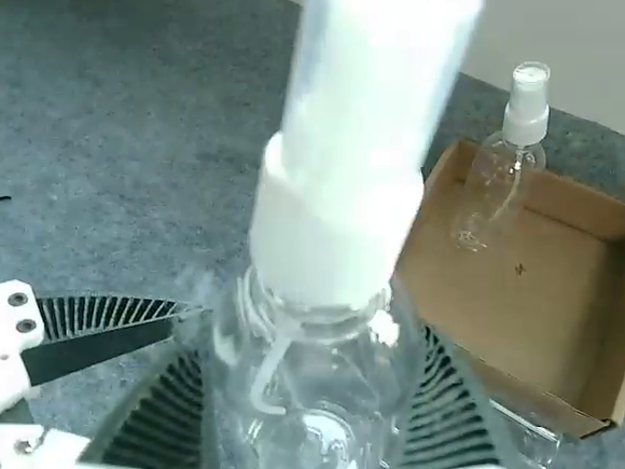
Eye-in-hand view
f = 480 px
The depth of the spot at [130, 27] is 0.509 metres.
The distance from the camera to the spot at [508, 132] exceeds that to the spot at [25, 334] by 0.124 metres.
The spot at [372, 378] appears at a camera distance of 0.101 metres.
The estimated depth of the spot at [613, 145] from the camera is 0.403 metres.
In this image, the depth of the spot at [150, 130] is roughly 0.426 metres.
